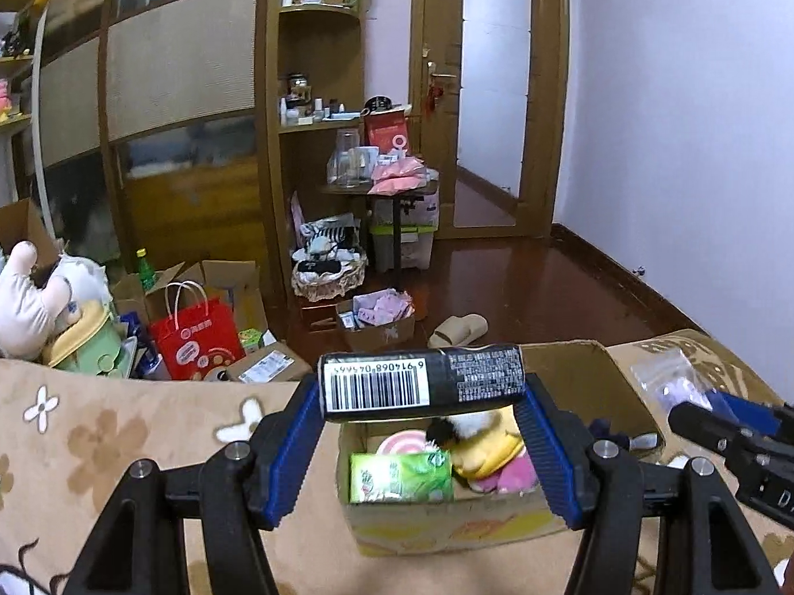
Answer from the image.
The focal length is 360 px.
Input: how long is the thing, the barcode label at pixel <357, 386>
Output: about 0.029m
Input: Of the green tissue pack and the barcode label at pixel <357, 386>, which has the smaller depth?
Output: the barcode label
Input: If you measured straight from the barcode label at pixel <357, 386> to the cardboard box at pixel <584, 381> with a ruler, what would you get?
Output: about 0.315m
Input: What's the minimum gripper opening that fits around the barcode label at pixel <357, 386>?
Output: about 0.014m
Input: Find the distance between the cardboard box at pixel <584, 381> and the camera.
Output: about 0.338m
